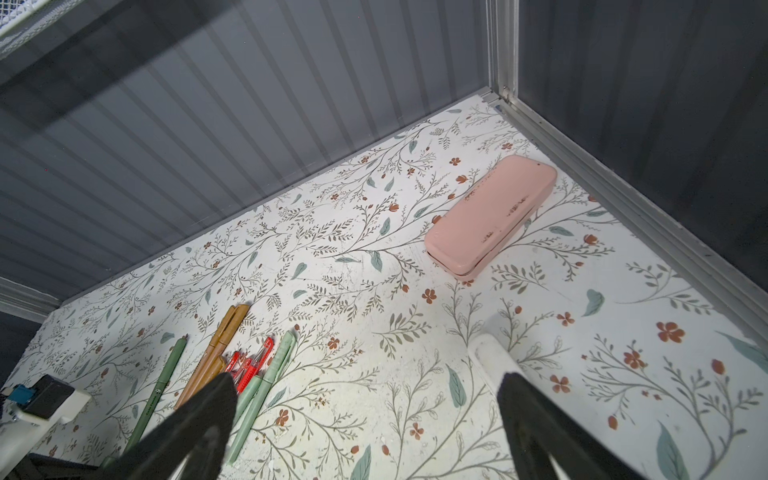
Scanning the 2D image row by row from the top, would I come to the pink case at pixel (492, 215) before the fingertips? yes
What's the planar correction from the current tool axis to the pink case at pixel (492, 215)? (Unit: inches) right: 5.3 in, down: 1.1 in
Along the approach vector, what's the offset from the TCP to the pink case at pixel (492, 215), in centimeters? approximately 22.0 cm
